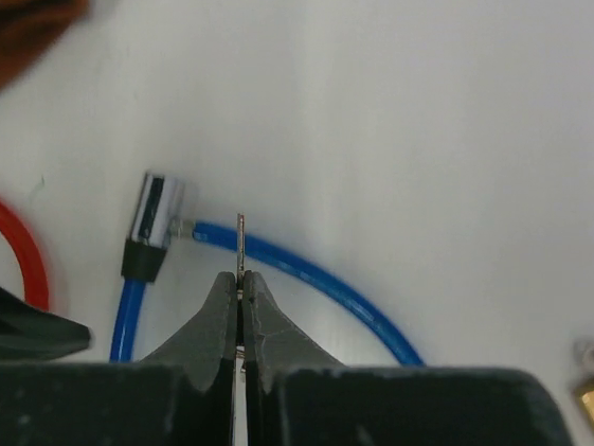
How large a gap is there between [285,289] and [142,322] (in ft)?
0.277

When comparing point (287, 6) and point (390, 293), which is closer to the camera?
point (390, 293)

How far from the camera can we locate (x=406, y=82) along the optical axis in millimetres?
291

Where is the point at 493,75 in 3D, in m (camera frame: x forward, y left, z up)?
(0.294, -0.119, 0.090)

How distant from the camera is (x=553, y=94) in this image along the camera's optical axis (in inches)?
11.53

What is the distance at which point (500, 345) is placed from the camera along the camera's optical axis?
0.859ft

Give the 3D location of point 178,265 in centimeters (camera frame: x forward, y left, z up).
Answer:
(26.1, 7.0, -2.5)

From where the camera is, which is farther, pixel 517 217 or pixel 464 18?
pixel 464 18

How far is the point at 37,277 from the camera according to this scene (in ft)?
0.822

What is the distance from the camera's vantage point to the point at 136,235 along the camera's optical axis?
9.52 inches

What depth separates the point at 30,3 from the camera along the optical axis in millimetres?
252

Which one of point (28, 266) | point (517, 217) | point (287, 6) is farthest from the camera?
point (287, 6)

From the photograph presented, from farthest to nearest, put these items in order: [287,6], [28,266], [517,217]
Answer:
[287,6] > [517,217] > [28,266]

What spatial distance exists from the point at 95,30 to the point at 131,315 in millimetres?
188

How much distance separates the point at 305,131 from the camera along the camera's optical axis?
28.2 cm

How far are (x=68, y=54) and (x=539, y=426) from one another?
0.326 meters

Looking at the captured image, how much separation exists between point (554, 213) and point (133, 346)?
25.2cm

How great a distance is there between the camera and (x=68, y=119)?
0.907 feet

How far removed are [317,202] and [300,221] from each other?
0.050 ft

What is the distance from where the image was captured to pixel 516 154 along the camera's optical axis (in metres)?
0.284

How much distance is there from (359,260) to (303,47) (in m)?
0.138

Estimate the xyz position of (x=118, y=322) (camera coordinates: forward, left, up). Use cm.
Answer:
(24.2, 9.9, -5.5)

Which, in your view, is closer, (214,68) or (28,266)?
(28,266)
